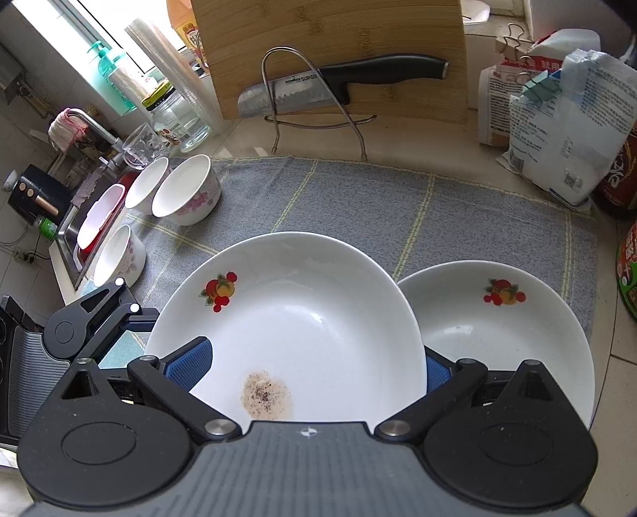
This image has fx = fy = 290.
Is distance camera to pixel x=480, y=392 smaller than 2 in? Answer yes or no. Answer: no
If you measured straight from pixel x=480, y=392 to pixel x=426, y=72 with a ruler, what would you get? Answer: 9.4 in
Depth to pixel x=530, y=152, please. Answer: 7.6 in
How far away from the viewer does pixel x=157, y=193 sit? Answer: 15.5 in
